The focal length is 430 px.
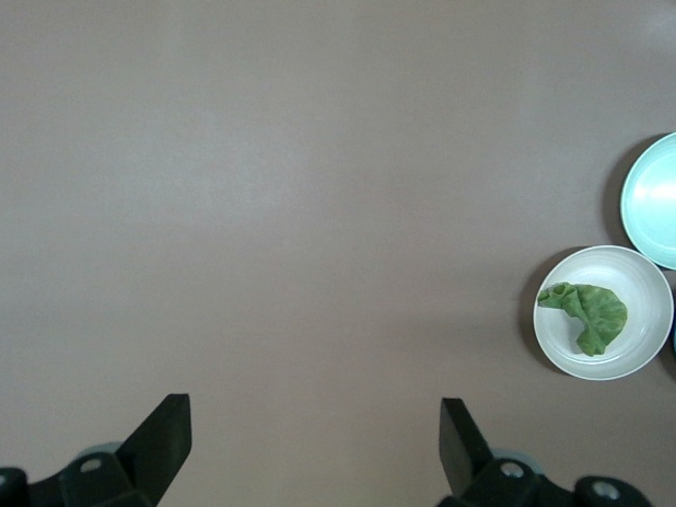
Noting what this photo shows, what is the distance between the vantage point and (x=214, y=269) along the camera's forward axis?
648 millimetres

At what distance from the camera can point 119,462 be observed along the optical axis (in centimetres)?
11.1

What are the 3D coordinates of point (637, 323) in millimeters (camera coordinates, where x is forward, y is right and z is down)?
(612, 441, 103)

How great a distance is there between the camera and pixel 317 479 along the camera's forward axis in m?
0.669

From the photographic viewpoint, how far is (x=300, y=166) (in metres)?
0.628

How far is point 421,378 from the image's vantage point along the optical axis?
647 mm

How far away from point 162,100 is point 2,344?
0.464 meters

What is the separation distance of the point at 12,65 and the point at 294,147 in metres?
0.437

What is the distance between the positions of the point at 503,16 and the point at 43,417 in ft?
3.065

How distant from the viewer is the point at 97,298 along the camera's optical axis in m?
0.660

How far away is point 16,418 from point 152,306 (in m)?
0.299

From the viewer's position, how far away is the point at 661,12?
0.585m

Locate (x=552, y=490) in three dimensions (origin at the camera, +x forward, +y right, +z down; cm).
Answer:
(10.4, 5.4, 5.9)

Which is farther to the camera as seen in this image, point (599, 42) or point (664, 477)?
point (664, 477)

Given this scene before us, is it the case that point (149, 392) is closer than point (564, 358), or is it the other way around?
point (564, 358)

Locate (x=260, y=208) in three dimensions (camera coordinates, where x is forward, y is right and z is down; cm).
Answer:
(63.6, -11.5, -6.7)

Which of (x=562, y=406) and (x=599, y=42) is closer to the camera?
(x=599, y=42)

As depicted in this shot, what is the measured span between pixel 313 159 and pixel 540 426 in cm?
53.6

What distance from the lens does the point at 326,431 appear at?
66.2cm

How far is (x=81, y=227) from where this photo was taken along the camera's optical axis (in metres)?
0.651

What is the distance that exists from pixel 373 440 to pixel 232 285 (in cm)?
32.8
